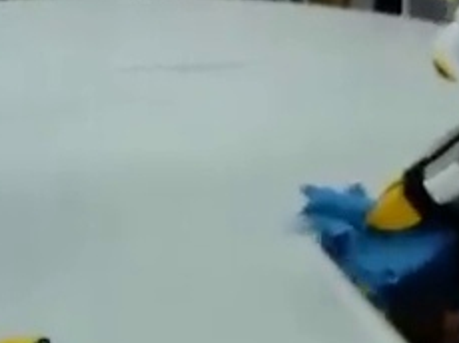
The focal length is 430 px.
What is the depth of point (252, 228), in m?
0.33
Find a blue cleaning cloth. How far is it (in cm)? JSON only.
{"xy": [380, 258], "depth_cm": 30.3}
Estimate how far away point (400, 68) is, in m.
0.85
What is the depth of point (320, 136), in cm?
49.9
